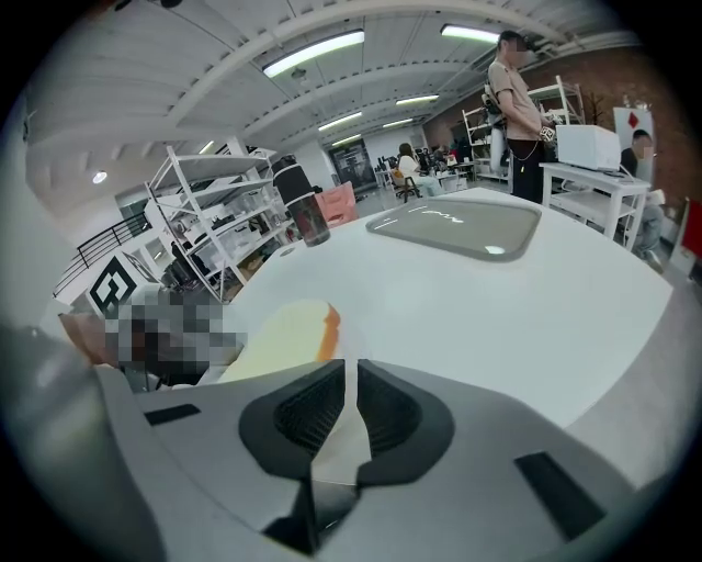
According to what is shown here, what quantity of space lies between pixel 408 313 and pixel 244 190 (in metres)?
2.916

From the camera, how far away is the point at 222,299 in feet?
5.674

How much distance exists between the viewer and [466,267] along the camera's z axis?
0.642 ft

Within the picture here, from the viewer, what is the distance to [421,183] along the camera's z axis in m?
2.604

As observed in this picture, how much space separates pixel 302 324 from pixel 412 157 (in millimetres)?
3394

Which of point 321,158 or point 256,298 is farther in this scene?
point 321,158

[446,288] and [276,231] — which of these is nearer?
[446,288]

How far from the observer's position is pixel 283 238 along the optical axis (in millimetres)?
3400

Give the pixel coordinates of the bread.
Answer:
(286, 335)

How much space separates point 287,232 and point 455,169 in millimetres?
3887

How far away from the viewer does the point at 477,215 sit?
0.294 meters

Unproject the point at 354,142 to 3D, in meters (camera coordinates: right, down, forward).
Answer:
(0.184, -4.558, 4.646)

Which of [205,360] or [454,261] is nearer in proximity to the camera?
[205,360]

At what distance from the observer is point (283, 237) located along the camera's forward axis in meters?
3.396

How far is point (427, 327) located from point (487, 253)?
0.144 m

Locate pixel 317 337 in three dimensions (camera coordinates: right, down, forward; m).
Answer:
(-0.029, 0.054, 0.144)

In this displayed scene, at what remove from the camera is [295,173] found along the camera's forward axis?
379 millimetres

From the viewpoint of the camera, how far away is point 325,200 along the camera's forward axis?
2.464 metres
